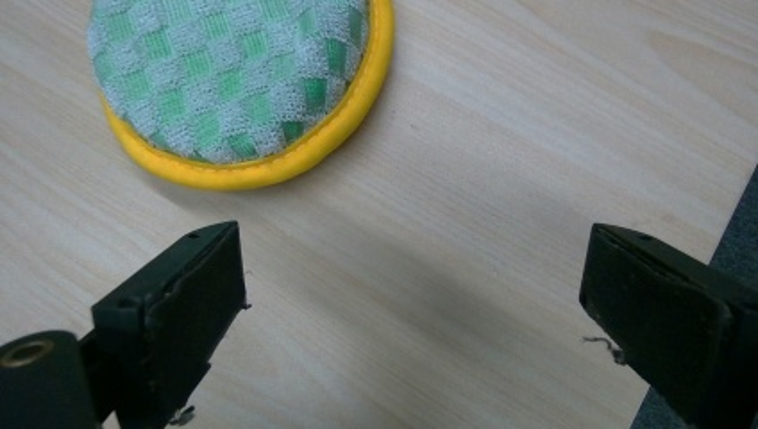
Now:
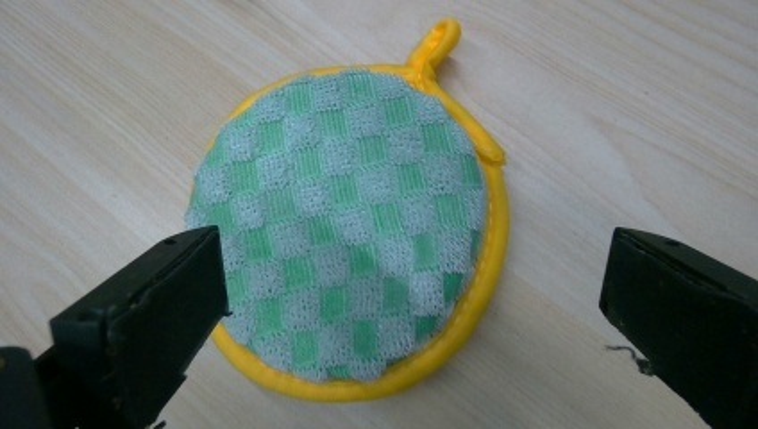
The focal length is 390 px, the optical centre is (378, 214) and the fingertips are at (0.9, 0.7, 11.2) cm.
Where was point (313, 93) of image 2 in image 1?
out of view
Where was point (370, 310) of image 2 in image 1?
[263, 82]
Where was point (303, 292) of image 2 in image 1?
[202, 80]
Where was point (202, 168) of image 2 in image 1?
out of view
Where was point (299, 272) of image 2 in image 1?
[198, 64]
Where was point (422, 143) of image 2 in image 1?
out of view
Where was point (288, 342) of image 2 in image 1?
[192, 123]
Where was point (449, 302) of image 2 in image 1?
[335, 70]
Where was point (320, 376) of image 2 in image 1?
[224, 149]
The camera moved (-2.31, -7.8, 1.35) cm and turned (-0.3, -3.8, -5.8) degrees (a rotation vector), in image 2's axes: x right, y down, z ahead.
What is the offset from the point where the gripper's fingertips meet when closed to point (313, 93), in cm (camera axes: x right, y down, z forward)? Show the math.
In image 1: out of view, so can't triangulate
Depth by eye ≈ 13.3 cm
Right of the camera = (x − centre x) × depth ÷ focal length = (313 − 378) × 13.3 ÷ 390 = -2.2 cm
Down from the camera = (y − centre y) × depth ÷ focal length = (93 − 214) × 13.3 ÷ 390 = -4.1 cm
From the fingertips = (right, down, depth) − fingertips = (-2.2, -4.1, 13.3) − (0.9, 0.7, 11.2) = (-3.1, -4.8, 2.1) cm
If I closed now, would that point be between the fingertips? no
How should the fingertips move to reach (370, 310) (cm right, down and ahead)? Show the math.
In image 1: (263, 82)
Lens distortion: small
With the camera's turn undone = (263, 82) rotated by (0.3, 3.8, 5.8) degrees = (304, 72)
Shift in y = 72 − 310 = -238 px
Pixels from centre = 72 − 214 = -142 px
Depth = (focal length × move down − pixels from centre × move ahead) ÷ shift = (390 × (-7.8) − (-142) × 1.35) ÷ (-238) = (-3042 − (-191.7)) ÷ (-238) = -2850.3 ÷ (-238) = 12.0 cm
Right of the camera = (x − centre x) × depth ÷ focal length = (370 − 378) × 12.0 ÷ 390 = -0.2 cm
Down from the camera = (y − centre y) × depth ÷ focal length = (310 − 214) × 12.0 ÷ 390 = 3.0 cm
From the fingertips = (right, down, depth) − fingertips = (-0.2, 3.0, 12.0) − (0.9, 0.7, 11.2) = (-1.1, 2.3, 0.8) cm
If I closed now, would that point be between the fingertips? no
